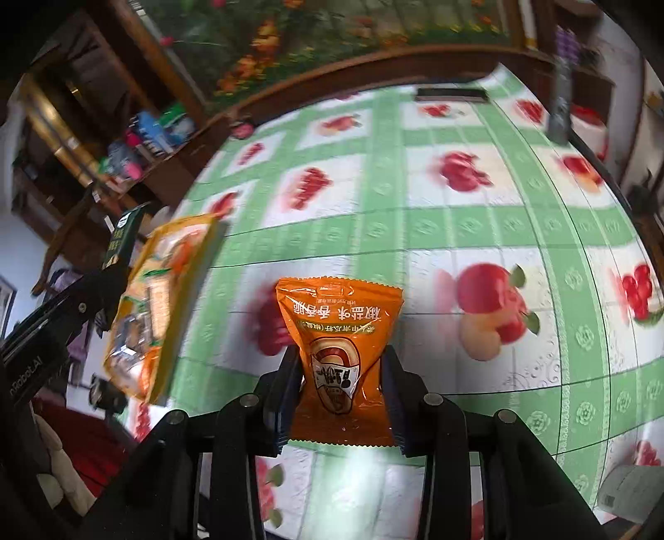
Looking at the point at (174, 281) and the point at (292, 103), the one further back is the point at (292, 103).
A string stretched from the point at (328, 424) to the point at (256, 141) would measure 0.644 meters.
From where the picture was taken, the point at (256, 141) is about 0.543 meters away.
The distance of the point at (447, 413) from the point at (292, 103) is about 1.422 meters.
The estimated distance from the point at (298, 411) to the point at (174, 281) is 0.289 meters.
From where the picture was taken, the point at (328, 424) is about 0.104 meters away.
Measured from the camera, the point at (298, 411) is 0.105 meters away.
Depth comparison of the point at (513, 277) and the point at (447, 413): the farther is the point at (513, 277).
